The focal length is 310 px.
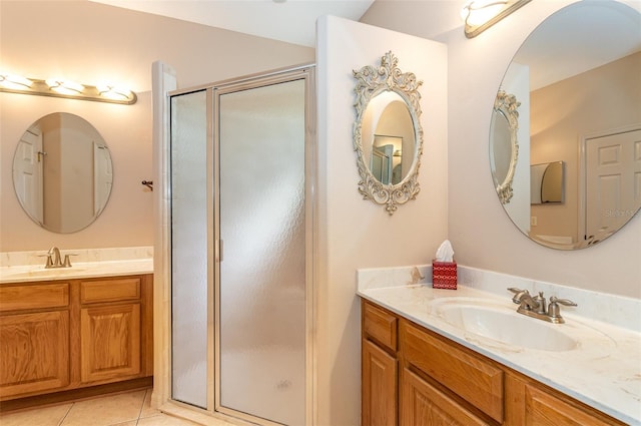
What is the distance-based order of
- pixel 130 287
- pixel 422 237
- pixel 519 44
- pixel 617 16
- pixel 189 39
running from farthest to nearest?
pixel 189 39 → pixel 130 287 → pixel 422 237 → pixel 519 44 → pixel 617 16

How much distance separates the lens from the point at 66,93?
2.47m

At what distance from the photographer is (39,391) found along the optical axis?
2.03 metres

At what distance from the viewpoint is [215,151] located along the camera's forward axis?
76.9 inches

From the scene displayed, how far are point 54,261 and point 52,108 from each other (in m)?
1.19

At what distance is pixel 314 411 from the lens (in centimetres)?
172

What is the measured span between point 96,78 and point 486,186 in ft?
9.97

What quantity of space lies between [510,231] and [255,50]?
2.72 metres

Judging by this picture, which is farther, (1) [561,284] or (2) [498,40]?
(2) [498,40]

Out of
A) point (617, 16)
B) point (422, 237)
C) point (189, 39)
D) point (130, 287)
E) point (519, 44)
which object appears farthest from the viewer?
point (189, 39)

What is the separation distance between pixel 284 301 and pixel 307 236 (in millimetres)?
420

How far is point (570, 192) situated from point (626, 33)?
581mm

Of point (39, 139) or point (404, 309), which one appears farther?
point (39, 139)

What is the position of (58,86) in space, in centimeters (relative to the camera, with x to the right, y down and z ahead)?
(-204, -98, 243)

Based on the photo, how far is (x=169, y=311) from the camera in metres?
2.08

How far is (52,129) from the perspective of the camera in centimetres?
247

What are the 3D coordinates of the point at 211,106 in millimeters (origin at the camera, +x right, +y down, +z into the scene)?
(-685, -670, 1970)

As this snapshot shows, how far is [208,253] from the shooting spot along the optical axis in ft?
6.46

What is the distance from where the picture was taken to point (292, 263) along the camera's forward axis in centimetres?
181

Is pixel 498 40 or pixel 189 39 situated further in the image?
pixel 189 39

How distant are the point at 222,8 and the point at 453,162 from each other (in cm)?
225

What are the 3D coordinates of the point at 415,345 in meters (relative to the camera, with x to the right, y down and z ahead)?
(0.39, 0.55, 1.29)

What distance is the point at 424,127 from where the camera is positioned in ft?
6.05
